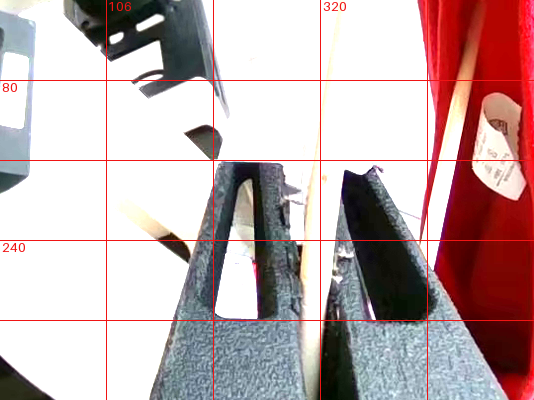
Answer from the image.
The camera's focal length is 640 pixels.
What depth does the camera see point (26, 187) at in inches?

10.0 inches.

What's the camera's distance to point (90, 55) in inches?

13.4 inches.

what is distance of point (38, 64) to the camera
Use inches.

11.3 inches.

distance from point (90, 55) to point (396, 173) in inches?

31.8 inches.

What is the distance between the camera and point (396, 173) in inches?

42.8 inches.

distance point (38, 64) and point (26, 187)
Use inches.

2.6 inches.

